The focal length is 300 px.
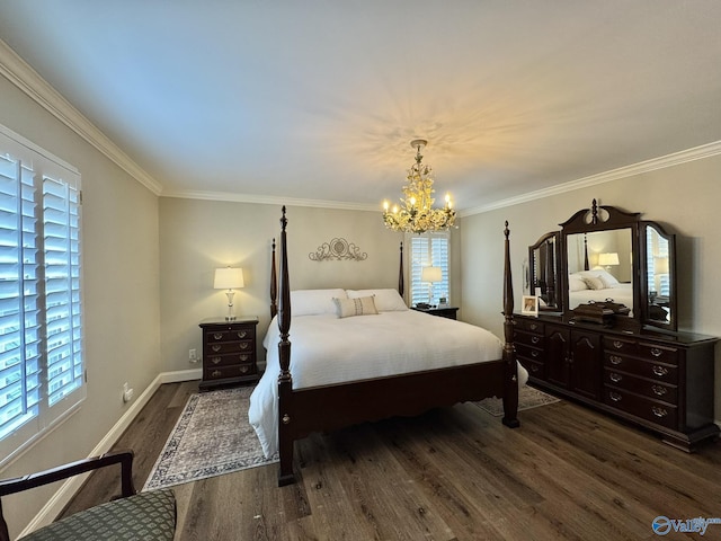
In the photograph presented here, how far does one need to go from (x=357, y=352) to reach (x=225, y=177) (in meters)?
2.59

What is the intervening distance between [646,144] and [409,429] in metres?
3.27

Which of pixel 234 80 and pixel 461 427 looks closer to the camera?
pixel 234 80

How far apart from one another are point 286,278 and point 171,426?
1.96 metres

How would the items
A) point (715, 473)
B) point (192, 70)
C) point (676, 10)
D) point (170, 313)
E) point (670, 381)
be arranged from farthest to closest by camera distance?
point (170, 313) → point (670, 381) → point (715, 473) → point (192, 70) → point (676, 10)

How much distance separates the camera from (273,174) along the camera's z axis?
3.40 meters

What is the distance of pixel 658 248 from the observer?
2.90 metres

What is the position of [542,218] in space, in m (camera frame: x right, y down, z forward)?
(2.51, -0.72, 4.20)

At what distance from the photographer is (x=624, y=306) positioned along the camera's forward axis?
3.14m

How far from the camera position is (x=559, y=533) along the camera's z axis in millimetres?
1663

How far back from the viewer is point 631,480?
208 centimetres

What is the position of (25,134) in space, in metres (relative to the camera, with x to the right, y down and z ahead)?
(-1.82, -0.74, 1.65)

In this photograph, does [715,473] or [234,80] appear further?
[715,473]

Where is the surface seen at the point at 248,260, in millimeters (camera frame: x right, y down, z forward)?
(-1616, -138, 4379)

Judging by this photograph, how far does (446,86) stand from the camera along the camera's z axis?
1.77m

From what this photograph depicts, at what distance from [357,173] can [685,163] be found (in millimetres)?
3107

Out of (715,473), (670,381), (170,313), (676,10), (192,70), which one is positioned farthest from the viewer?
(170,313)

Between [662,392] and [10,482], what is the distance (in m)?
4.13

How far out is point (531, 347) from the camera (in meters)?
3.84

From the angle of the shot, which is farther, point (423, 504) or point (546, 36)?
point (423, 504)

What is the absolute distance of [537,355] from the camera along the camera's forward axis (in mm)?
3734

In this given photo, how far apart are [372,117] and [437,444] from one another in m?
2.62

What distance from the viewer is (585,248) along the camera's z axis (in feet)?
11.5
